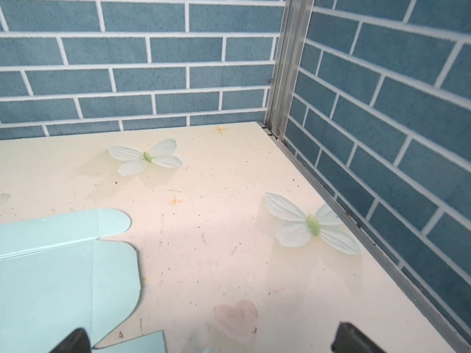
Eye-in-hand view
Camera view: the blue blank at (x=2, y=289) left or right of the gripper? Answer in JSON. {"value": "left"}
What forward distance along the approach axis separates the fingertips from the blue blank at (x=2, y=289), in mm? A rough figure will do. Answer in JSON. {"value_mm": 97}
